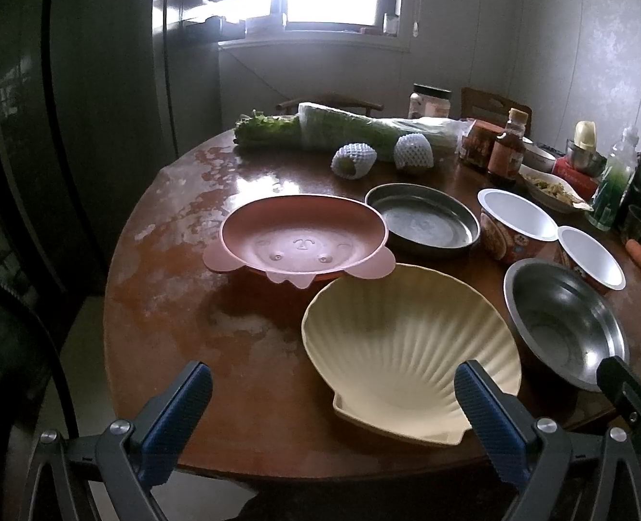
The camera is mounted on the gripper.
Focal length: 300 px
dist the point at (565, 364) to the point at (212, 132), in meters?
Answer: ~1.402 meters
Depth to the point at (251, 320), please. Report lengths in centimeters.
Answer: Around 22.0 centimeters.
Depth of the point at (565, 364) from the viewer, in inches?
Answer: I'd say 7.2 inches.
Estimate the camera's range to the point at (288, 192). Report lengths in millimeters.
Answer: It's roughly 384 millimeters from the lens.
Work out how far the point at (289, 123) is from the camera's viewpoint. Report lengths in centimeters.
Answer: Around 47.2 centimeters.
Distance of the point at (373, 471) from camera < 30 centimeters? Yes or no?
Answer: yes
